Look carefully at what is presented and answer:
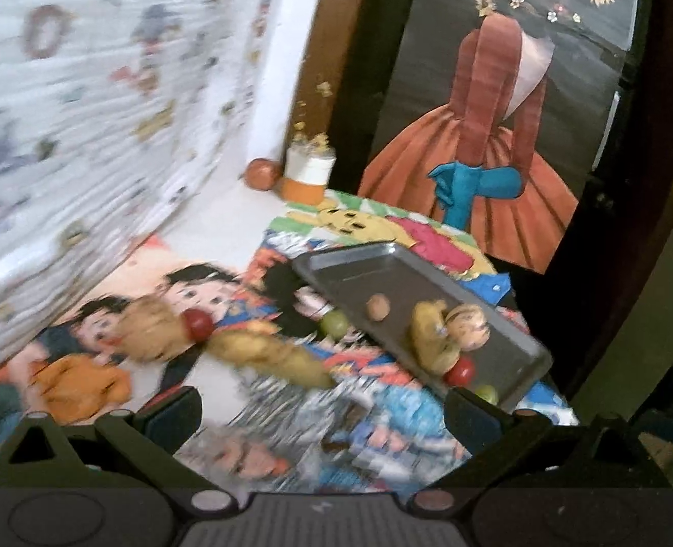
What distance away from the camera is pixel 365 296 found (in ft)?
1.469

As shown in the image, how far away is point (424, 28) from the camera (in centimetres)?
77.1

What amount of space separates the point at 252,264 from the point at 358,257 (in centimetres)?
15.5

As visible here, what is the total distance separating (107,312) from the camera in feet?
0.972

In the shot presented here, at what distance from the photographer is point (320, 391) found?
0.961 ft

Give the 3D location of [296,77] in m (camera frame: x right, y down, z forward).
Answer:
(-0.074, -0.383, 0.670)

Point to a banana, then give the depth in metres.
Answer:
(428, 338), 0.344 metres

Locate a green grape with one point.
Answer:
(488,392)

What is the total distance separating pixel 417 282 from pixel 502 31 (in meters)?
0.728

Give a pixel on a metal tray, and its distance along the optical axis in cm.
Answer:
(359, 260), 52.9 cm

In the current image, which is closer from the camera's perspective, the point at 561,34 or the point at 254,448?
the point at 254,448

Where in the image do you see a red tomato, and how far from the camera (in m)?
(459,372), 0.333 m

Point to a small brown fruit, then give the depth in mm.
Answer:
[377, 307], 401 mm

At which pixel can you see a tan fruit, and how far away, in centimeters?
[150,333], 24.5 centimeters

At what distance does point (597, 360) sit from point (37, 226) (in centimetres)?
114.3

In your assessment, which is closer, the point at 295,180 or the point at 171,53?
the point at 171,53

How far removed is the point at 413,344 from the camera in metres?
0.386

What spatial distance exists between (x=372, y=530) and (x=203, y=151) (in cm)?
48.0

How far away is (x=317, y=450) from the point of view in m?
0.240

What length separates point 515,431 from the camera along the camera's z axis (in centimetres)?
8.1

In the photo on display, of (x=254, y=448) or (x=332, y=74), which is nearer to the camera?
(x=254, y=448)

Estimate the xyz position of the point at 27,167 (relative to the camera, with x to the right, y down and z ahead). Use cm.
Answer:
(-18.7, -6.9, 16.9)

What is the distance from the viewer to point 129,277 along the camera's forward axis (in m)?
0.347
